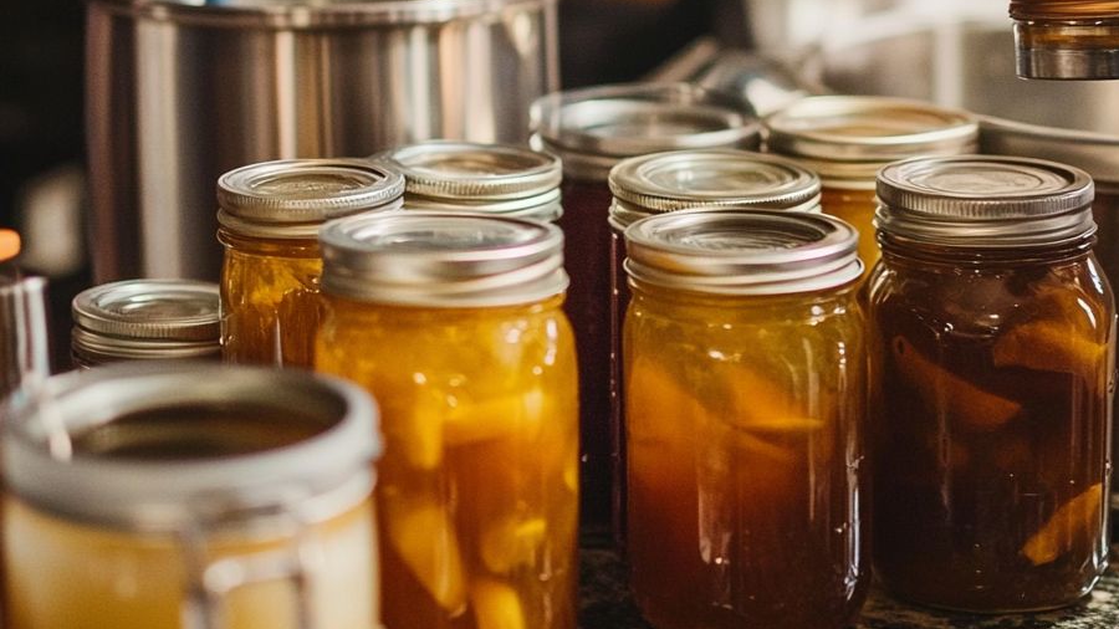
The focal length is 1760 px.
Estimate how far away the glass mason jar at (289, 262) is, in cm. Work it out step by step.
Edge pixels: (308, 160), (308, 369)
Physical span: about 10.1 cm
Span in the image = 369 - 160 = 209 px
Depth = focal length * physical span / span in the image = 1760 * 10.1 / 209 = 85.1 cm
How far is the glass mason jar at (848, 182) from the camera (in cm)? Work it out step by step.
Edge pixels: (764, 119), (877, 260)
Physical span: about 10.2 cm
Span in the image = sqrt((877 - 764)^2 + (260 - 119)^2) = 181 px
Depth = focal length * physical span / span in the image = 1760 * 10.2 / 181 = 99.2 cm
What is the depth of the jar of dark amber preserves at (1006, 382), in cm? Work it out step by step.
Edge pixels: (989, 157), (989, 613)
Physical span: about 22.4 cm
Span in the image = 613 - 157 = 456 px
Depth = focal length * physical span / span in the image = 1760 * 22.4 / 456 = 86.5 cm
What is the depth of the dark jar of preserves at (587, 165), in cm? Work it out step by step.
Edge pixels: (547, 95), (604, 529)
Physical span: about 24.3 cm
Span in the image = sqrt((604 - 547)^2 + (529 - 95)^2) = 438 px
Depth = focal length * physical span / span in the image = 1760 * 24.3 / 438 = 97.6 cm
